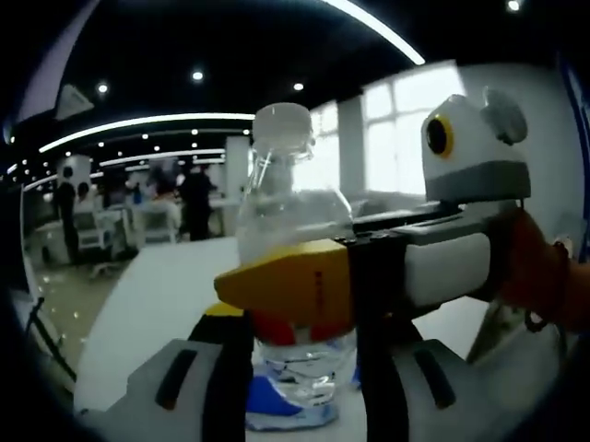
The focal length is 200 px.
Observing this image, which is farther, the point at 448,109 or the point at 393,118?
the point at 393,118

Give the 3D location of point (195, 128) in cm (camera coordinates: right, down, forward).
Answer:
(-278.9, -229.2, 421.3)

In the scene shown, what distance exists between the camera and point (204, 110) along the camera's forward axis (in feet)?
11.264

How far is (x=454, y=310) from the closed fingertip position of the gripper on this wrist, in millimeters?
501

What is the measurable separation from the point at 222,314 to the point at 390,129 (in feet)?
9.762

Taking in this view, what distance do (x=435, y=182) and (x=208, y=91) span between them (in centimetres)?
398.0

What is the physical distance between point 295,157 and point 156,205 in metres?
2.552

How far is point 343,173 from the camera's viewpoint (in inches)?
132.97

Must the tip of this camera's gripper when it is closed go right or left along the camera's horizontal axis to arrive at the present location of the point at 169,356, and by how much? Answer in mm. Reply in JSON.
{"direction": "left", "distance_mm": 48}

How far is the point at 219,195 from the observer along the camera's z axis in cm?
508.5

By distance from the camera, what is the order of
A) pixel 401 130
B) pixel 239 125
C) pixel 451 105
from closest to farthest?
pixel 451 105 → pixel 401 130 → pixel 239 125

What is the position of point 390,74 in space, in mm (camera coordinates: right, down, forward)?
(1293, -2090, 2108)

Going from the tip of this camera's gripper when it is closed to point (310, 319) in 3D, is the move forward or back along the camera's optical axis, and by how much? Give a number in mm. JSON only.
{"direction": "back", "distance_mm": 69}

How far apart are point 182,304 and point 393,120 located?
9.807 ft

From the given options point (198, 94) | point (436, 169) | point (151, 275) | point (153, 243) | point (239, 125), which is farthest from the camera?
point (239, 125)

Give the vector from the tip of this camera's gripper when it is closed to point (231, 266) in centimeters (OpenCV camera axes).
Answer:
(-27.2, 14.6, 58.7)

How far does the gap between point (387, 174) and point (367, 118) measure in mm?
976

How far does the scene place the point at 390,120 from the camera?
2386 mm

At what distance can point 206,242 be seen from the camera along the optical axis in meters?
1.006

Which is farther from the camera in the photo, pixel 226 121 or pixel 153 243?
pixel 226 121

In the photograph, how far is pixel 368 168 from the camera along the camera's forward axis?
2.892 metres

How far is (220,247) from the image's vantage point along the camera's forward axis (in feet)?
3.079

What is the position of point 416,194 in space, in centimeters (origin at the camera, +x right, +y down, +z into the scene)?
(146.4, -27.4, 221.6)

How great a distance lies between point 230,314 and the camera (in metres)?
0.085

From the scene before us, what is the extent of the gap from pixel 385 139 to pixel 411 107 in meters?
0.651

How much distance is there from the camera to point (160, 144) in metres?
4.041

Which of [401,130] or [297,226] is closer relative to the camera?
[297,226]
